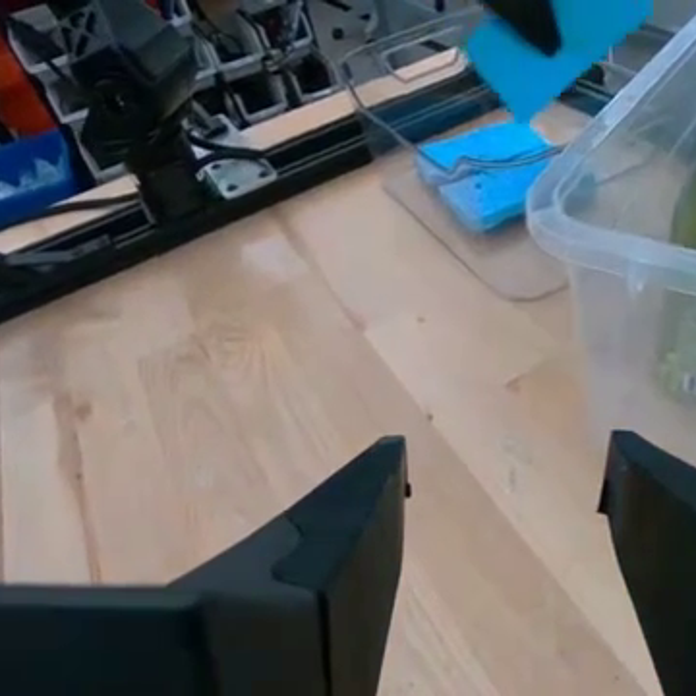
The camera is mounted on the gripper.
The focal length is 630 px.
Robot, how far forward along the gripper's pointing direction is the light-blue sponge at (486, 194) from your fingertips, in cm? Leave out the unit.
39.6
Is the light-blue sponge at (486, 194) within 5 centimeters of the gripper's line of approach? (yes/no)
yes
